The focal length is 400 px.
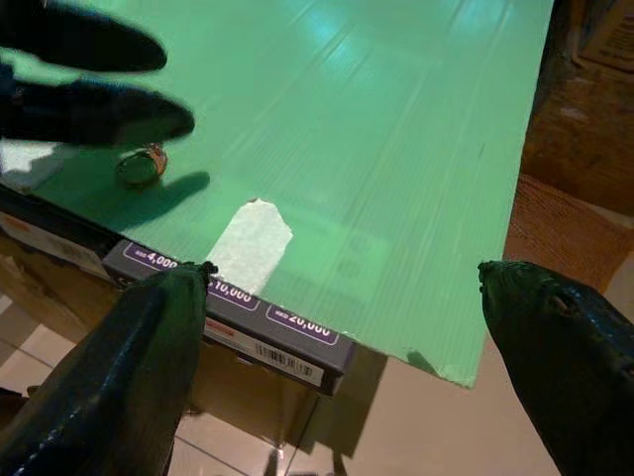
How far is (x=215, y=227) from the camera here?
8.52 inches

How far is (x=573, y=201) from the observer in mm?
951

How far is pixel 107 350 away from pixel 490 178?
242 millimetres

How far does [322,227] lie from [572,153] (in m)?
0.900

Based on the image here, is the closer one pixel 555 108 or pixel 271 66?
pixel 271 66

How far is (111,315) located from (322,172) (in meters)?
0.189

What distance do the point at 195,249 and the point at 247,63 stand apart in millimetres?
178

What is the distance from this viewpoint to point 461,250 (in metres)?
0.217

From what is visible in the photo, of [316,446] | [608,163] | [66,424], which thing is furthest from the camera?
[608,163]

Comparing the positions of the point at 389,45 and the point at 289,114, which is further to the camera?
the point at 389,45

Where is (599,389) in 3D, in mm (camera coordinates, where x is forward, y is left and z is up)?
(63, -45, -24)

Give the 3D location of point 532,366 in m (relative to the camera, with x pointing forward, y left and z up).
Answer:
(0.081, -0.044, -0.026)

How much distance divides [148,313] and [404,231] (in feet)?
0.567

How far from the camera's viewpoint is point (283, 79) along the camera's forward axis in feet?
1.004

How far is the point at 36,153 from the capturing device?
23.3cm

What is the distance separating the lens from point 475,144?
27.3cm

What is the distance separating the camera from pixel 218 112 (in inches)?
10.87

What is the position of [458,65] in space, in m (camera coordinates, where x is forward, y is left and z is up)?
(0.338, -0.120, 0.145)

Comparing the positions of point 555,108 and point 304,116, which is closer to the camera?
point 304,116

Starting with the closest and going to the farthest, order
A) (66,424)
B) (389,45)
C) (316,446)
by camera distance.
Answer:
(66,424) → (389,45) → (316,446)

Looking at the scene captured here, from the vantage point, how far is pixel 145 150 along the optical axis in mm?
239

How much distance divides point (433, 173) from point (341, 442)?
61.9cm

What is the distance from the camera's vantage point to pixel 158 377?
0.228 ft
